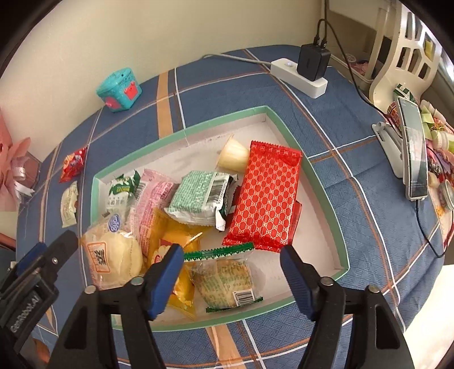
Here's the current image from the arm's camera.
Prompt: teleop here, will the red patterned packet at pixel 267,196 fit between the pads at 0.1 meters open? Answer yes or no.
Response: yes

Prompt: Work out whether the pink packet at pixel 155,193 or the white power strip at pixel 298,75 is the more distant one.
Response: the white power strip

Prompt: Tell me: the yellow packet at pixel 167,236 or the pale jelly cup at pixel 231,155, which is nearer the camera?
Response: the yellow packet

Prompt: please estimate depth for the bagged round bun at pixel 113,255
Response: 12.5 centimeters

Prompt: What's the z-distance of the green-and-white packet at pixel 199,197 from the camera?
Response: 16.3 centimeters

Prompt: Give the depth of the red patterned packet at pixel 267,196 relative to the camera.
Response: 16.1 centimeters

